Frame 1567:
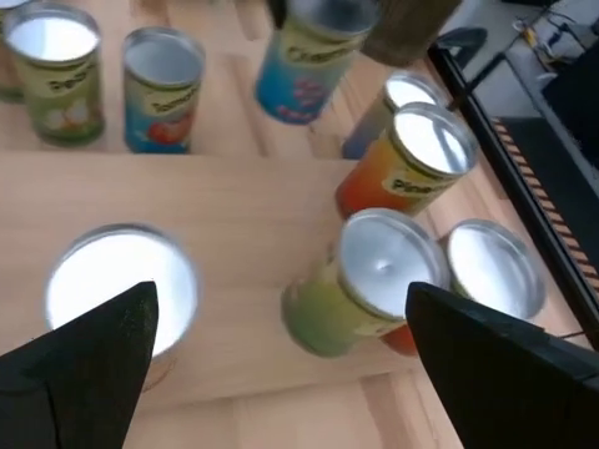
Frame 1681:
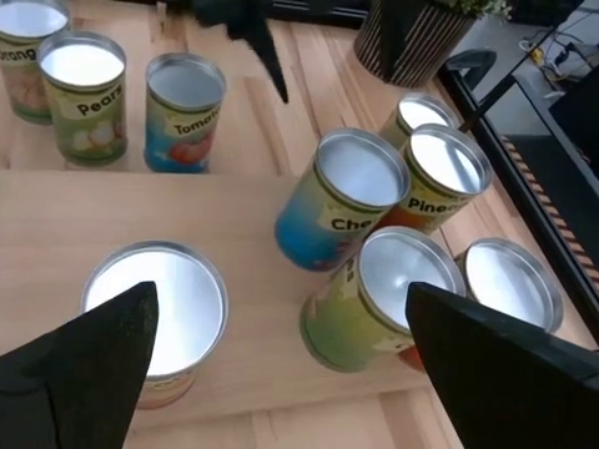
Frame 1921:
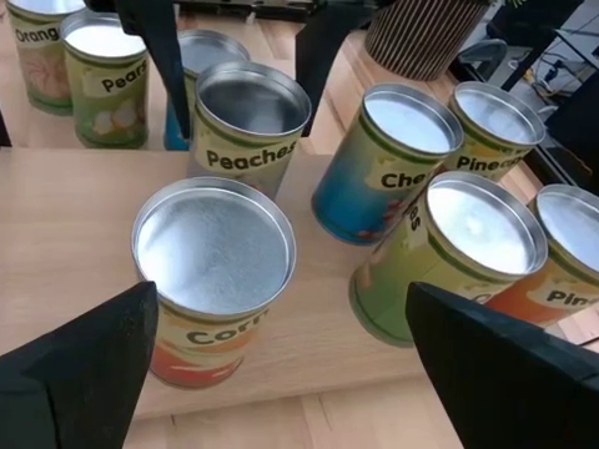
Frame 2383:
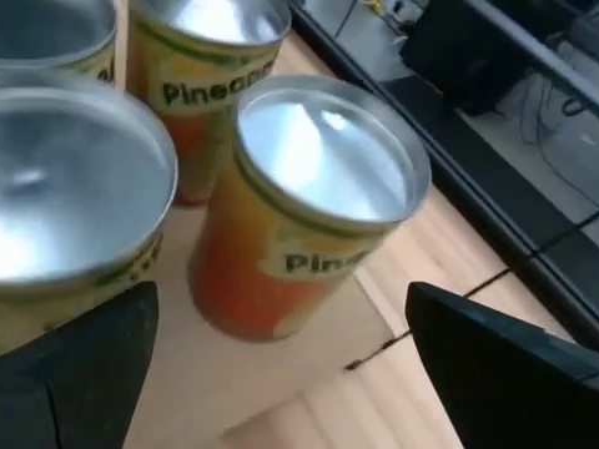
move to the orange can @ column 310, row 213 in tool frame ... Right 0.6 centimetres, then up 1.9 centimetres, then forward 1.2 centimetres.
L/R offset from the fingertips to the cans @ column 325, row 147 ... Right 1.3 centimetres.
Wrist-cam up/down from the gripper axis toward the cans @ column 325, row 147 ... Up.
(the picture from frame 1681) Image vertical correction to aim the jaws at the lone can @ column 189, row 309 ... Down.
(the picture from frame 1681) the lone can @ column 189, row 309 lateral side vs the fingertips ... Left.
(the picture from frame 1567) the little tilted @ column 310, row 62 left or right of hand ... Right.
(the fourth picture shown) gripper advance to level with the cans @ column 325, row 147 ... 3.6 centimetres.
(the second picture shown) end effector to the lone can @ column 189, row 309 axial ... 7.4 centimetres.
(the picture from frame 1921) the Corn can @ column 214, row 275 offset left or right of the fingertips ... Left 2.5 centimetres.
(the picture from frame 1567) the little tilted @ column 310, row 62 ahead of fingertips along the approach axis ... 23.1 centimetres.
